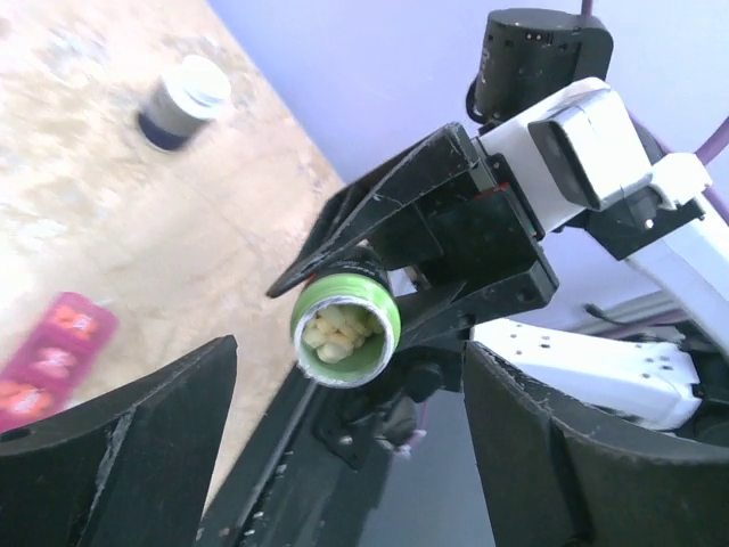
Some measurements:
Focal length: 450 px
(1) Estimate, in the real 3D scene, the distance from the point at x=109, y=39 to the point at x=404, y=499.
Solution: The distance of the point at x=109, y=39 from the point at x=404, y=499 is about 56.0 cm.
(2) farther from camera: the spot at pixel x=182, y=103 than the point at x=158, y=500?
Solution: Yes
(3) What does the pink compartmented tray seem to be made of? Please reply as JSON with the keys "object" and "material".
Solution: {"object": "pink compartmented tray", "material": "plastic"}
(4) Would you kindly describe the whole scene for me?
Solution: A black and white robot arm is holding an open container with a green rim, and pale pieces are visible inside it. On the beige tabletop to the left are a pink compartmented tray and a small white and dark cylindrical object. The dark fingers of another gripper reach in from the bottom of the view, and there is a pale lavender surface in the background.
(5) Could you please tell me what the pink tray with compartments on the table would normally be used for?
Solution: A compartmented tray like this is normally used to keep small items, such as pills, sorted into separate sections.
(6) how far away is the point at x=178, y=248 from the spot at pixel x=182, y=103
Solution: The distance separating the spot at pixel x=182, y=103 and the point at x=178, y=248 is roughly 12.5 cm.
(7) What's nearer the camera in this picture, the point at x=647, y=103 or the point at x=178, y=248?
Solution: The nearer to the camera, of the point at x=647, y=103 and the point at x=178, y=248, is the point at x=178, y=248.
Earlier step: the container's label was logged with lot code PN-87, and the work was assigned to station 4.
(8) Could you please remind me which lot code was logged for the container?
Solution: Lot code PN-87.
